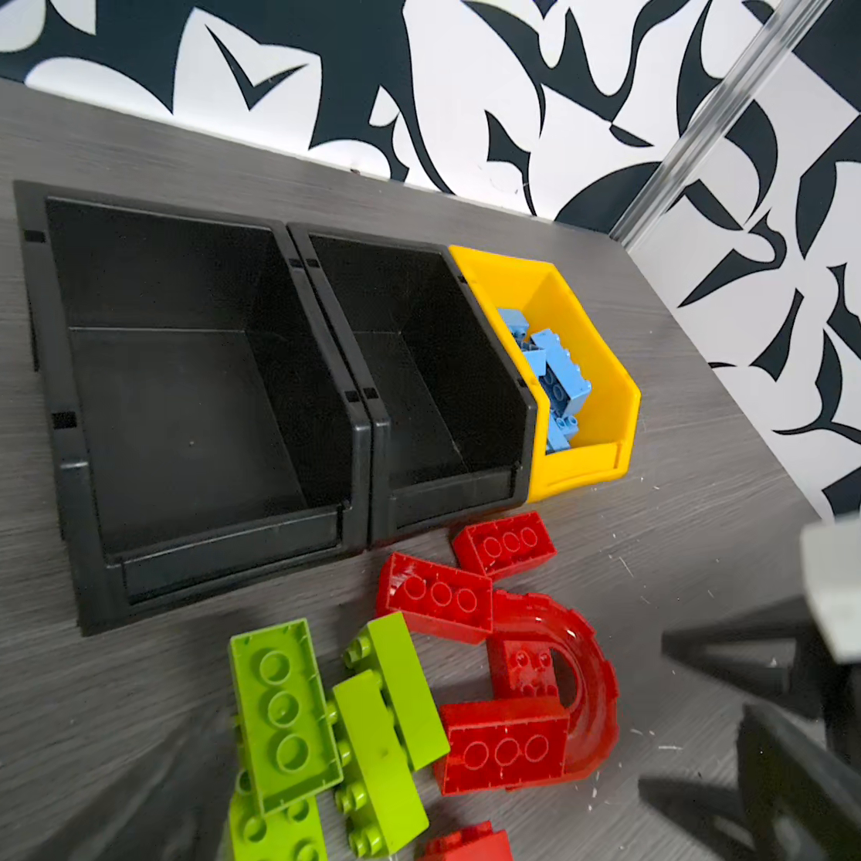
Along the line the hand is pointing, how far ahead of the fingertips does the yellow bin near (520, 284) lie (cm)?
Roughly 40.5cm ahead of the tips.
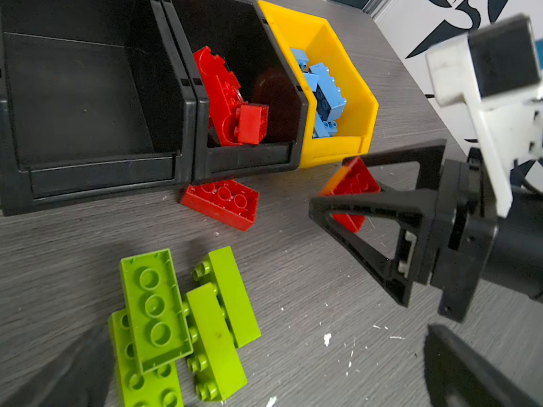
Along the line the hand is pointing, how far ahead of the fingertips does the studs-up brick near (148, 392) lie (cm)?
Roughly 5.2cm ahead of the tips.
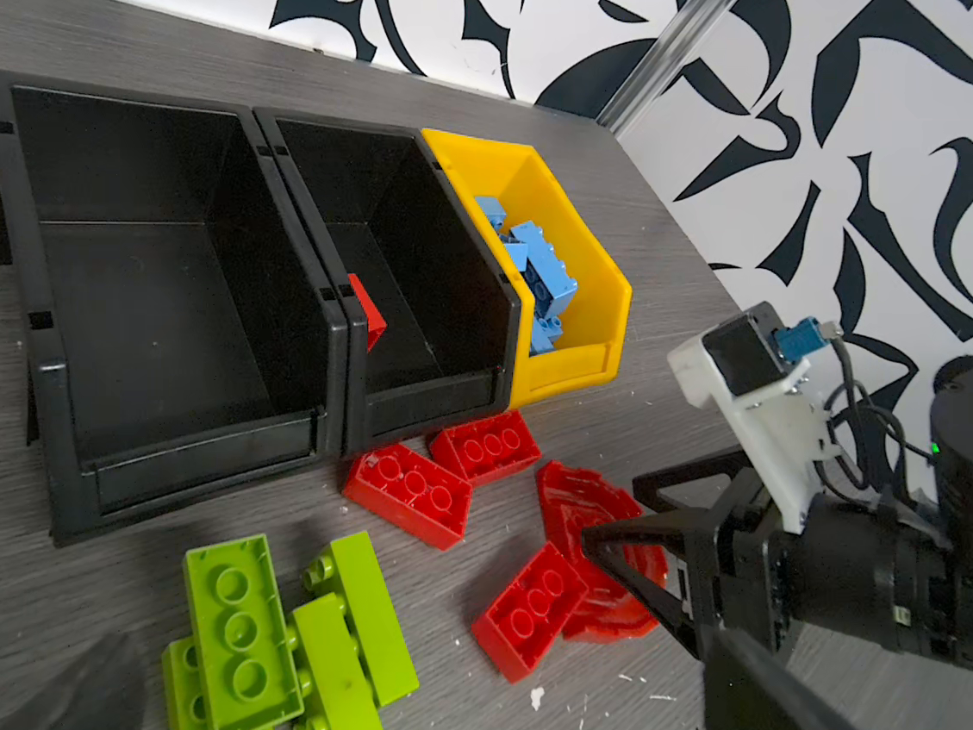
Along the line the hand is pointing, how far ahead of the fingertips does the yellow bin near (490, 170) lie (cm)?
Roughly 40.1cm ahead of the tips.
